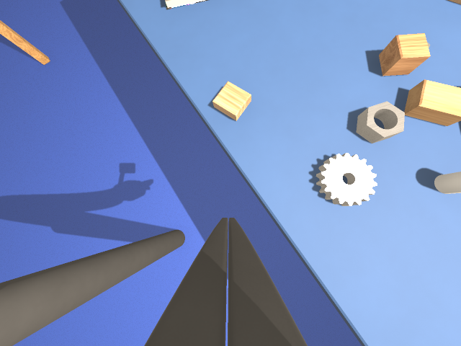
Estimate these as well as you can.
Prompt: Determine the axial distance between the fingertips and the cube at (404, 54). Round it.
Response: ~5 cm

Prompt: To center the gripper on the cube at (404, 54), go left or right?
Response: right

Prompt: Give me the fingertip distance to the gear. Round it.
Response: ~12 cm

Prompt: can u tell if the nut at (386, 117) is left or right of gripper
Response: right

